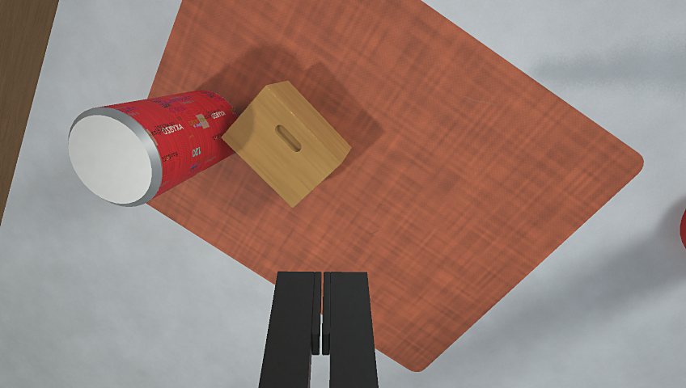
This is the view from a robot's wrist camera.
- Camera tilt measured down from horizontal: 66 degrees
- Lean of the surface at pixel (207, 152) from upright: 0 degrees
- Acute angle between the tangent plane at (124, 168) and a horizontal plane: 0 degrees
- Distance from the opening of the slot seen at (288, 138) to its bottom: 0.004 meters
